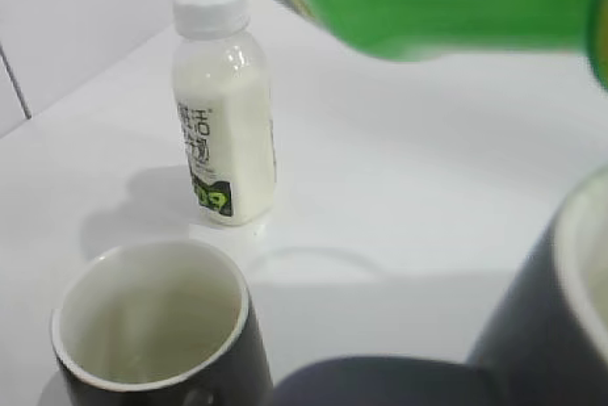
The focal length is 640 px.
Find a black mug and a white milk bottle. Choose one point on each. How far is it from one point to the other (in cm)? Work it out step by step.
Black mug: at (156, 327), depth ~ 31.1 cm
White milk bottle: at (223, 103), depth ~ 33.9 cm
Gap across the image ~ 11.9 cm
Depth gap = 33.9 - 31.1 = 2.8 cm
Distance = sqrt(gap across the image**2 + depth gap**2) = sqrt(11.9**2 + 2.8**2) = 12.2 cm
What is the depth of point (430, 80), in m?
0.493
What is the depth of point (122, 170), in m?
0.459
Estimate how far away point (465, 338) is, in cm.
32.9
